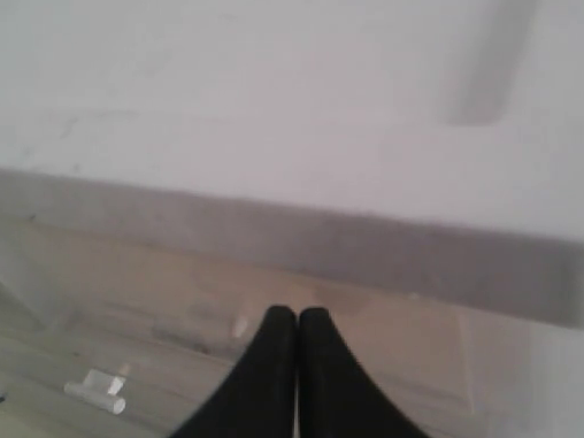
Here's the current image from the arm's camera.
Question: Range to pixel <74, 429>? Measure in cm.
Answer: About 36.3 cm

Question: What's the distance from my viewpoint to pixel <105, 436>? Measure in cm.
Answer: About 34.5 cm

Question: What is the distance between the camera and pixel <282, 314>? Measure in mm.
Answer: About 111 mm

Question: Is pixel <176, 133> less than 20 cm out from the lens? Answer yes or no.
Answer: Yes

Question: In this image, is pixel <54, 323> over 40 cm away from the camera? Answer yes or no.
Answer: No

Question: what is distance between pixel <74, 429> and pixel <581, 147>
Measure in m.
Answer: About 0.364 m

